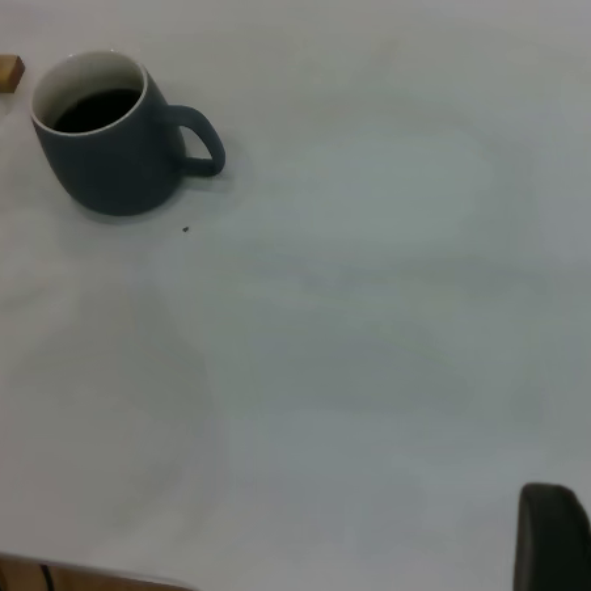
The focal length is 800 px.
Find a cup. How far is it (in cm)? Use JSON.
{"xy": [115, 151], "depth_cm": 54.6}
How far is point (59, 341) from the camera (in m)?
0.555
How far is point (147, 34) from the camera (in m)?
0.702
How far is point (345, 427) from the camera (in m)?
0.514
